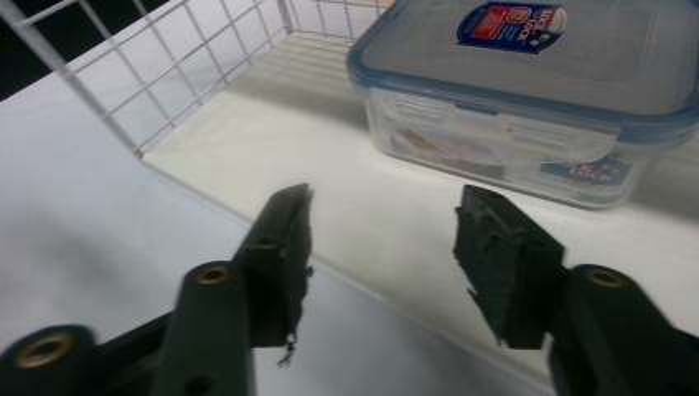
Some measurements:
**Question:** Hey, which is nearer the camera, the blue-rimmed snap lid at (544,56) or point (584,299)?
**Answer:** point (584,299)

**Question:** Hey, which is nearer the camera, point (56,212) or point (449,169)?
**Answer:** point (449,169)

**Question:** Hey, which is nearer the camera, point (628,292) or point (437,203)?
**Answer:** point (628,292)

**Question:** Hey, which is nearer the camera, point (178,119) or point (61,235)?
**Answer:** point (61,235)

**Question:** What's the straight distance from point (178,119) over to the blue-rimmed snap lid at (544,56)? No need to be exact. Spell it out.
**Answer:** two hundred thirty-seven millimetres

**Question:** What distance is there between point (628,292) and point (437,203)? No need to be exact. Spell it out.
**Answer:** ninety-six millimetres

